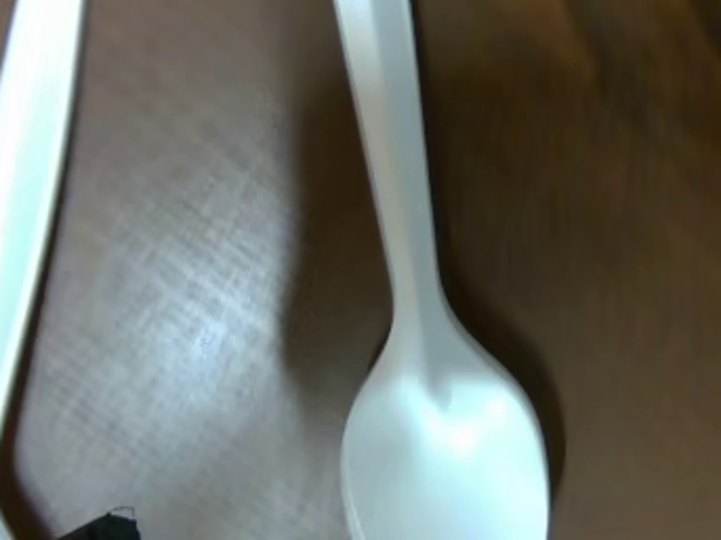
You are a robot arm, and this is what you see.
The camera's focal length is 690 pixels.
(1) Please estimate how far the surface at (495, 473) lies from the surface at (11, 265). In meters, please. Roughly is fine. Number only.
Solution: 0.09
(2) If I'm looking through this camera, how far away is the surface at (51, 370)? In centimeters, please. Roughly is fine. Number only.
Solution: 14
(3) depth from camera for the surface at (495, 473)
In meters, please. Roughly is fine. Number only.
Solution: 0.12
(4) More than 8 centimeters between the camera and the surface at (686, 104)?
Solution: Yes.
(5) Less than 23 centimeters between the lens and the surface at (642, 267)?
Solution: Yes.
